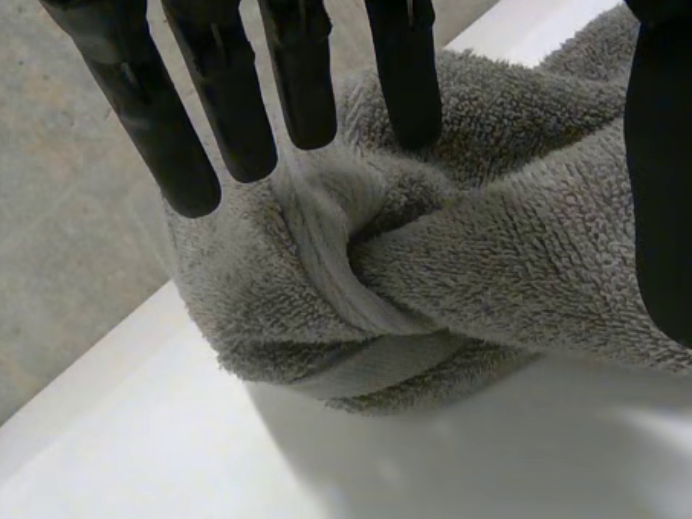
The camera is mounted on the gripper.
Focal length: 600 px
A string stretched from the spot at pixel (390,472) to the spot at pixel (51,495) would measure 283 mm.
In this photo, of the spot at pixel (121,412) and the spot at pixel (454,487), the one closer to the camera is the spot at pixel (454,487).
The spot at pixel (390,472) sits 213 mm from the camera.
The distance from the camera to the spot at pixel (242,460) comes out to 282 mm.
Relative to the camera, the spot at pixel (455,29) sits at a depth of 669 mm.
